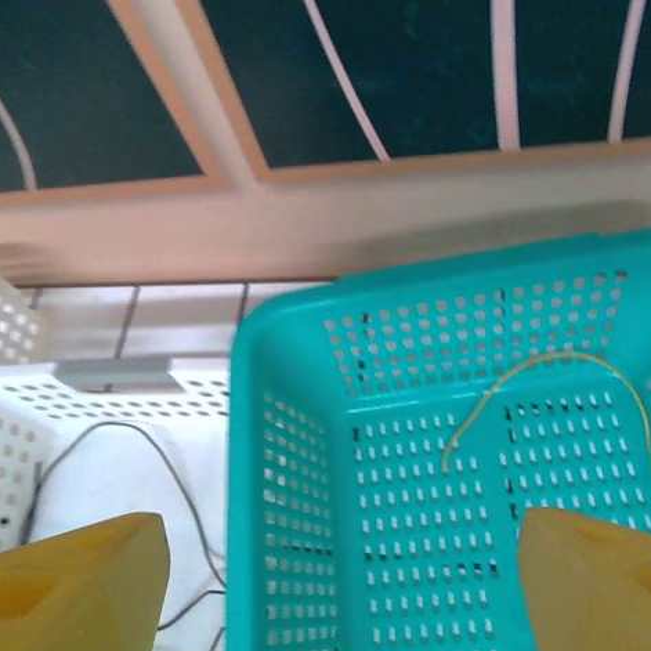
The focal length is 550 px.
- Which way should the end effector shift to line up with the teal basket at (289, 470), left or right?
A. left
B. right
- A. left
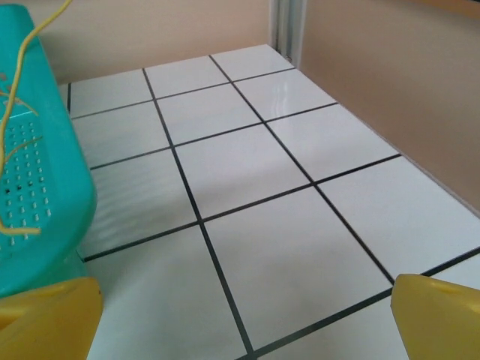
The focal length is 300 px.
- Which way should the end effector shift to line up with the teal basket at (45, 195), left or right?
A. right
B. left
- B. left
